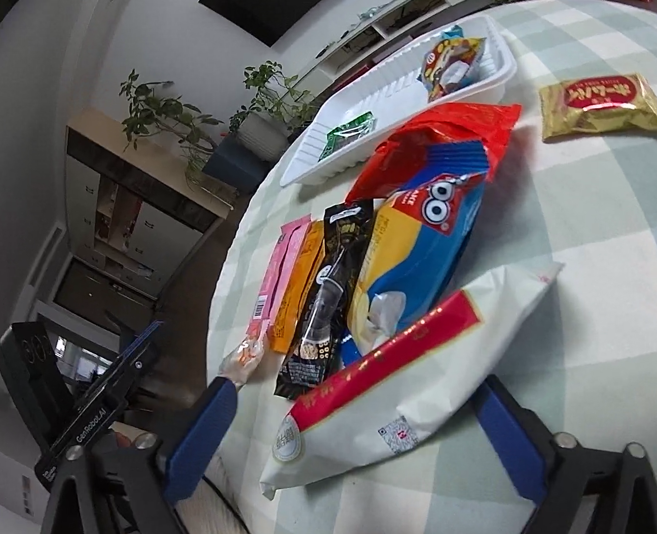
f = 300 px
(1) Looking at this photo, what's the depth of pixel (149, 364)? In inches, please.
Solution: ~7in
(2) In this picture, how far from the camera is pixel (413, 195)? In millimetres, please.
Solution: ~129mm
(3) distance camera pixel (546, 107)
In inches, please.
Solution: ~5in
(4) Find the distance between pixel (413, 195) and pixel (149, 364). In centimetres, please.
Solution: ~20cm
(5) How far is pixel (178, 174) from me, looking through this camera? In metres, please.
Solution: ~2.84m
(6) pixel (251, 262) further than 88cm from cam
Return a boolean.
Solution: false
